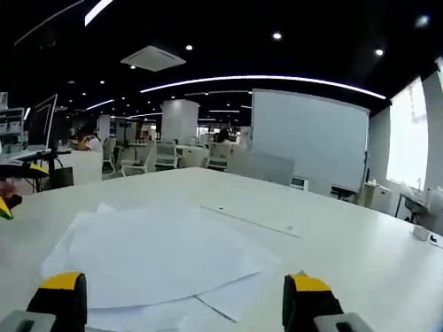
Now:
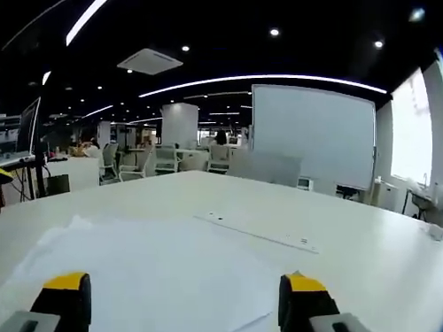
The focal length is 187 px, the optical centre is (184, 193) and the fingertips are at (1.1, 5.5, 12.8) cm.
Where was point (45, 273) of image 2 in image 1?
[82, 251]
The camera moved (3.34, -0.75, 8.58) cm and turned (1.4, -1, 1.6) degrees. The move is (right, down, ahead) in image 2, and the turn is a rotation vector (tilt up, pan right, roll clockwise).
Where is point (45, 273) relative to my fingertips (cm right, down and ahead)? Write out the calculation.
In image 1: (82, 251)
Lens distortion: too large to triangulate
Depth ≈ 19.1 cm
Right of the camera ≈ -19.6 cm
Down from the camera ≈ 11.2 cm
Offset = (right, down, depth) - fingertips = (-19.6, 11.2, 19.1) - (1.1, 5.5, 12.8) = (-20.7, 5.7, 6.3) cm
Between the fingers? no
